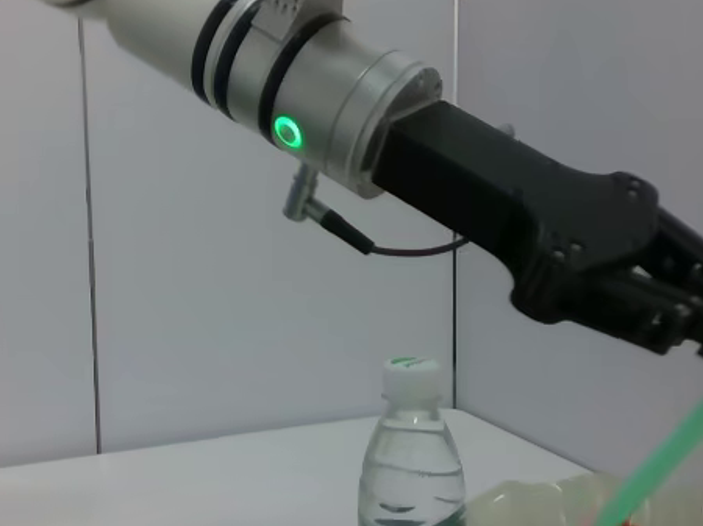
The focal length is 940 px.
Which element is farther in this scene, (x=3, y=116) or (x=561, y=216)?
(x=3, y=116)

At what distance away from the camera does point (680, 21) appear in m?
0.752

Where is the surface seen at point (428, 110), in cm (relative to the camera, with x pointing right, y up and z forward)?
(3.4, 6.7, 41.5)

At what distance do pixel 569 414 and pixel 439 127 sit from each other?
22.41 inches

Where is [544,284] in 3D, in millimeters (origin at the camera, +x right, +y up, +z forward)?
(78, -9, 385)

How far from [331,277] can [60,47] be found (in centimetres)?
36.1

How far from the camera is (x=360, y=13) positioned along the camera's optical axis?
996 mm

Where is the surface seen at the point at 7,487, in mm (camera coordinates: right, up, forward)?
(-306, -200, 842)

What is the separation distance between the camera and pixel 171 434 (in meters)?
0.976

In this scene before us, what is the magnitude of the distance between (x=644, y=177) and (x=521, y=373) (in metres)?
0.271

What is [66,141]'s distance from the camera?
0.897 metres

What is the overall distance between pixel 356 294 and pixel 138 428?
0.272 meters

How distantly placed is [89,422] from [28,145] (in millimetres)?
278

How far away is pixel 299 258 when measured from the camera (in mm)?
1006

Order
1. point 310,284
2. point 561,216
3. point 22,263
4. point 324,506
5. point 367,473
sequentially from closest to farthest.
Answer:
1. point 561,216
2. point 367,473
3. point 324,506
4. point 22,263
5. point 310,284

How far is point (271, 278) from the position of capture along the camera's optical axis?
3.272ft

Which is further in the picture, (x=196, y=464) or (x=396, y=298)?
(x=396, y=298)

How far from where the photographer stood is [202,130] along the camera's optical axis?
3.106ft

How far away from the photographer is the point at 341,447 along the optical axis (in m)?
0.957

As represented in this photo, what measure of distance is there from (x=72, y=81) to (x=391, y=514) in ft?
1.857

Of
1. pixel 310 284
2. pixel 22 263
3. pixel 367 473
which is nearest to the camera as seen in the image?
pixel 367 473

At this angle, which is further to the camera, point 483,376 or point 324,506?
point 483,376

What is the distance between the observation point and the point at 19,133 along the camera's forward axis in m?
0.879
